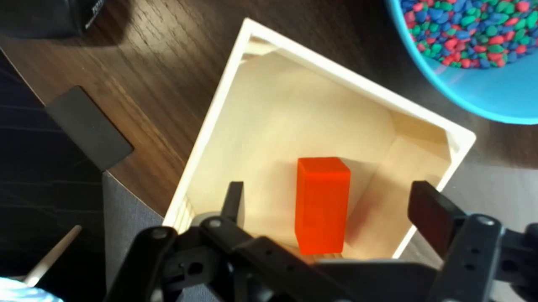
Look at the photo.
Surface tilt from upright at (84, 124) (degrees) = 90
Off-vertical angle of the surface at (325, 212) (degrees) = 85
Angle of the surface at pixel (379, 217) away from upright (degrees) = 2
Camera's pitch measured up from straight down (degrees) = 19
